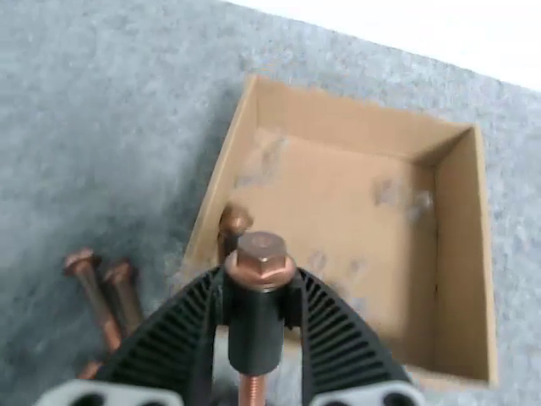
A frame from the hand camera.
[INFO] distance from camera to pixel (293, 322): 11.4cm
[INFO] distance from camera to pixel (324, 198): 26.4cm
[INFO] distance from camera to the copper bolt at (260, 255): 10.7cm
[INFO] distance from camera to the black sleeve at (255, 325): 11.2cm
[INFO] distance from camera to the cardboard box at (355, 229): 25.4cm
[INFO] distance from camera to pixel (286, 238): 24.6cm
[INFO] depth order pixel (522, 351) vs pixel (231, 42) - farther: pixel (231, 42)
